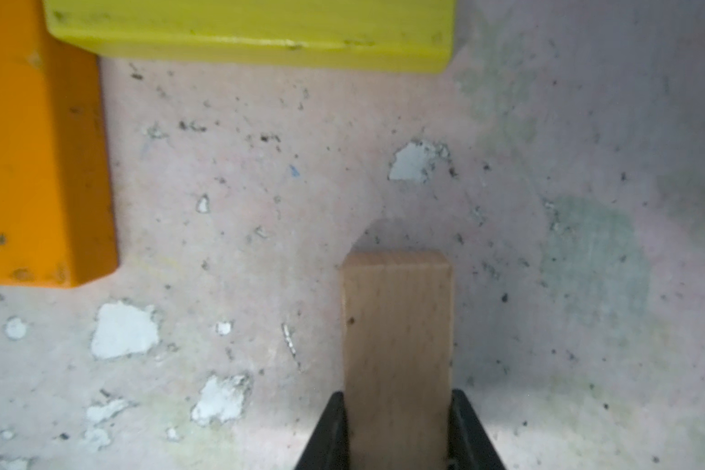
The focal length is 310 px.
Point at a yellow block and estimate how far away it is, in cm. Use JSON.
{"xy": [355, 7], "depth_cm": 6.8}
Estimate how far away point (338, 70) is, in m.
0.08
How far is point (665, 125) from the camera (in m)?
0.09
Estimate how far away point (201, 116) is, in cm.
8.4
